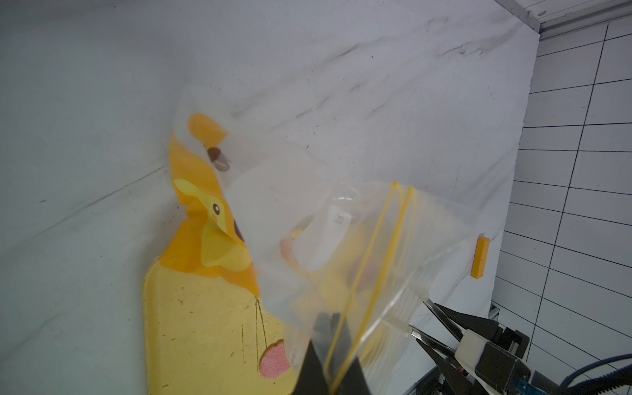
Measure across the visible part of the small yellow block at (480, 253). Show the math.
Actual size ≈ 9.6 cm
Opposite edges: (476, 278), (484, 237)
Size in the image = sqrt((484 - 476)^2 + (278 - 237)^2) = 42 px
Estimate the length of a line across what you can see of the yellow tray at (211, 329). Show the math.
Actual size ≈ 13.4 cm
Opposite edges: (144, 328), (281, 328)
Size in the image = 281 - 144 = 137 px
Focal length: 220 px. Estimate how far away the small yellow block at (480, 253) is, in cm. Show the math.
Distance from the camera = focal length * actual size / size in the image = 220 * 9.6 / 42 = 50.3 cm
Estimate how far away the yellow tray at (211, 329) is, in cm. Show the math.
Distance from the camera = focal length * actual size / size in the image = 220 * 13.4 / 137 = 21.5 cm
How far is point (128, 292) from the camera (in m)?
0.18
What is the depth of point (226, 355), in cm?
23.4
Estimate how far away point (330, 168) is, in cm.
26.4
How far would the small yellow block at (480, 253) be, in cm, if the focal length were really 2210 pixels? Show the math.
Distance from the camera = focal length * actual size / size in the image = 2210 * 9.6 / 42 = 505.1 cm
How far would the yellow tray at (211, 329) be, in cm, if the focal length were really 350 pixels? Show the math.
Distance from the camera = focal length * actual size / size in the image = 350 * 13.4 / 137 = 34.2 cm
